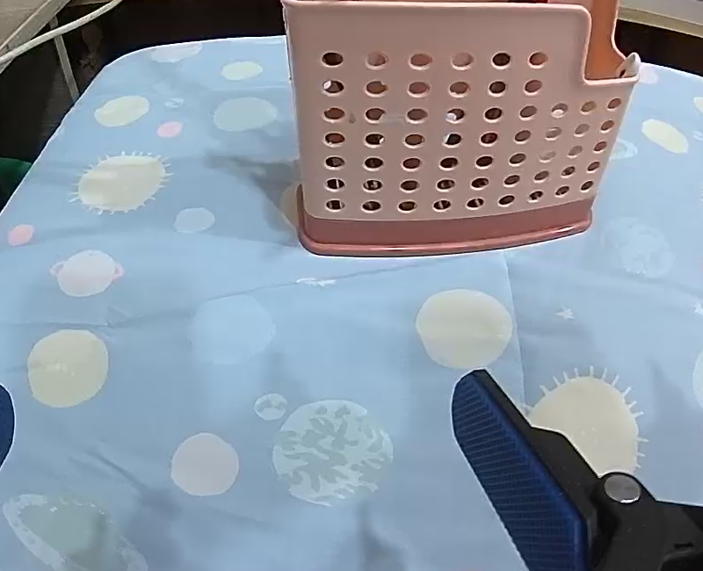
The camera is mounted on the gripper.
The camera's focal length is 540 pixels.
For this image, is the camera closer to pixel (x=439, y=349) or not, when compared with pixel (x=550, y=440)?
nope

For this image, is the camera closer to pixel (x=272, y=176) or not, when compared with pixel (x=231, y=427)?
nope

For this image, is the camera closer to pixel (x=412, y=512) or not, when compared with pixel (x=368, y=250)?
yep

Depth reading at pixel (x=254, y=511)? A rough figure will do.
21 cm

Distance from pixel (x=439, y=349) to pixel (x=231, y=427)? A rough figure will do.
11 cm

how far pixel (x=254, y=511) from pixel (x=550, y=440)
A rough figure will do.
16 cm

